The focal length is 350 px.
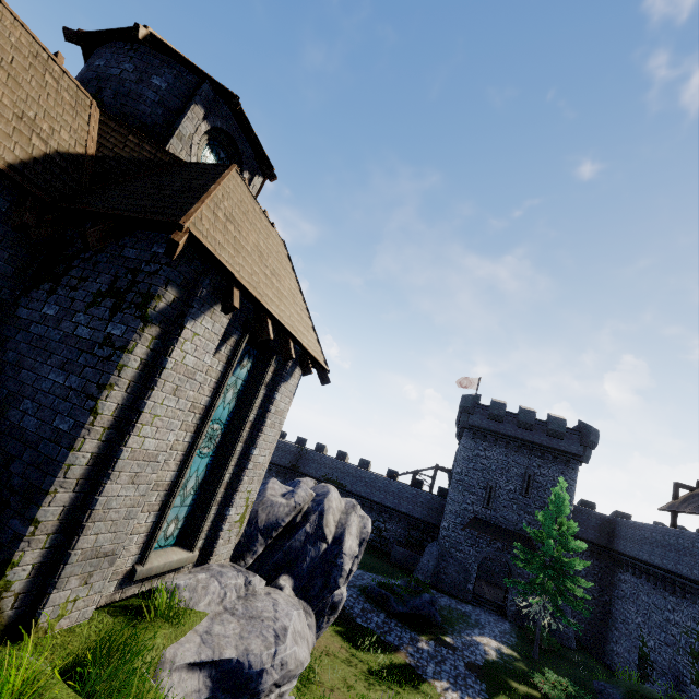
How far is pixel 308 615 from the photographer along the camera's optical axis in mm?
9367

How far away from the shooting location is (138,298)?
18.0 ft

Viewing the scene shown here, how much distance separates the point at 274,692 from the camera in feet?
21.2

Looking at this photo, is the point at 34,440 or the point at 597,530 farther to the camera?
the point at 597,530

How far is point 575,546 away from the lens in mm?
21656

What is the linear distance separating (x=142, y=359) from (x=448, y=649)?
72.0ft

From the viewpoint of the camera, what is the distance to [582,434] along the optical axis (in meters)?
31.0

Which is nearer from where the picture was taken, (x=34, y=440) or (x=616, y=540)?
(x=34, y=440)

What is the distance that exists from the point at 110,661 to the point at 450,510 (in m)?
31.7

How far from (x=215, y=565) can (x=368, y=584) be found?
19045mm

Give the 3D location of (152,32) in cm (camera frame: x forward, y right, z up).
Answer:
(902, -509, 819)

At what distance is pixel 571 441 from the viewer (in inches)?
1224

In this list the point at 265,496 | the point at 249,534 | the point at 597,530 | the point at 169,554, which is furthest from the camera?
the point at 597,530

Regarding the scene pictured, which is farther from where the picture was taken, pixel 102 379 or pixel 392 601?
pixel 392 601

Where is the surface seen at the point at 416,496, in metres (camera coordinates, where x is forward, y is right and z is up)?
(35.78, 6.88, -15.04)

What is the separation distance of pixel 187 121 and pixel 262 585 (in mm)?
12156

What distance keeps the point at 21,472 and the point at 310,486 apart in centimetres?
1000

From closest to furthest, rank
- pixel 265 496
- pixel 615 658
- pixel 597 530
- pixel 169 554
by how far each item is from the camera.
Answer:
pixel 169 554, pixel 265 496, pixel 615 658, pixel 597 530

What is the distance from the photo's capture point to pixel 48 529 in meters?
4.74

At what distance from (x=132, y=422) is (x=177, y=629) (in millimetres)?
3805

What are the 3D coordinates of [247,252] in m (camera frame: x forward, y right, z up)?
(7.40, -2.16, 2.05)

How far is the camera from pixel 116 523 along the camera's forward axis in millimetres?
5500

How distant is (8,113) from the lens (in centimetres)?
573
